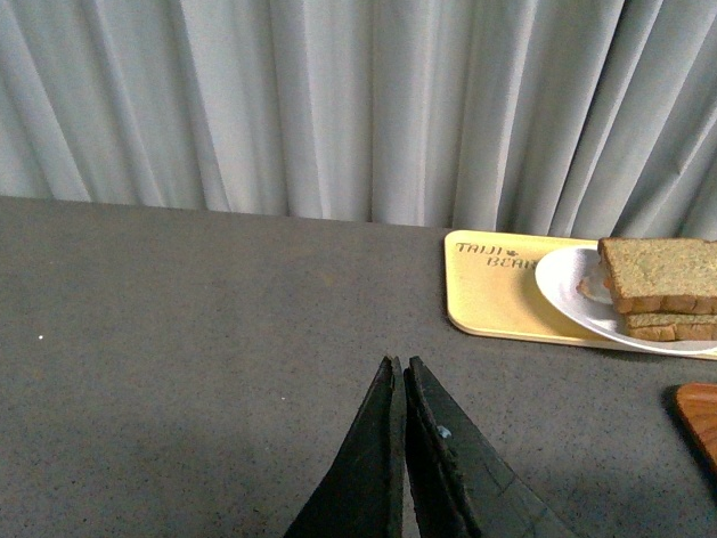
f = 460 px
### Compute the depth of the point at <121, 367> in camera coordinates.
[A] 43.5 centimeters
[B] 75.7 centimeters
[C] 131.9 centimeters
[A]

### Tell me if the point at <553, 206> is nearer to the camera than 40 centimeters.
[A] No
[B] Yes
[A]

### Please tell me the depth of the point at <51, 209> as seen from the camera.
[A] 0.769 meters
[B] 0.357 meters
[A]

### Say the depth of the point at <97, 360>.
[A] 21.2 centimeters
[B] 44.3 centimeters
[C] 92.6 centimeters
[B]

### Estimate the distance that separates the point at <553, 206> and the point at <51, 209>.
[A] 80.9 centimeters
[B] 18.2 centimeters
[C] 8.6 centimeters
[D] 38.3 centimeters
[A]

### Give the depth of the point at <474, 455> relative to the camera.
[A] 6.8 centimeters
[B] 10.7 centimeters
[A]

